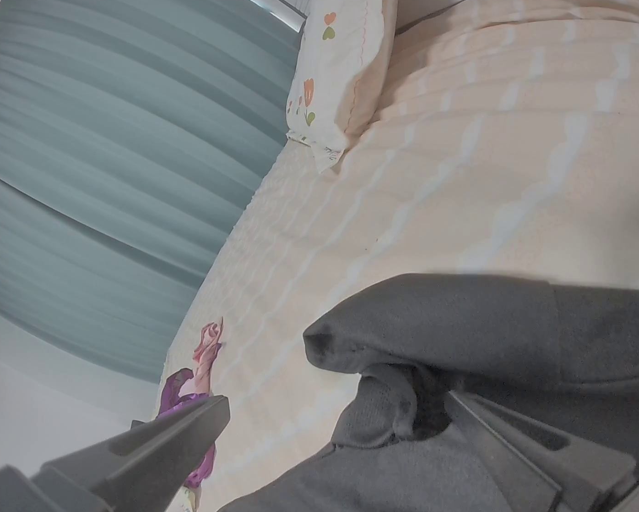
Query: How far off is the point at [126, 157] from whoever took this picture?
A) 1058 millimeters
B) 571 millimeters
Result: A
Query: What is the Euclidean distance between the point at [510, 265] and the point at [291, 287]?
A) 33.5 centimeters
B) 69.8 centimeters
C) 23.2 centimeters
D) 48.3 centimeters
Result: C
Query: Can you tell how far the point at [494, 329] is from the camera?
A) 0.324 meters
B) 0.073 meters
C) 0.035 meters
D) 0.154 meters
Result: B
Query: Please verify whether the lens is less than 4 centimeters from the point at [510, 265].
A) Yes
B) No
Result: B
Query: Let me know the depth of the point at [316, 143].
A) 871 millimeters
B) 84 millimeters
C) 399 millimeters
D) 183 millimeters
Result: C
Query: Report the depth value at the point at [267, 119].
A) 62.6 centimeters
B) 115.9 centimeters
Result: B
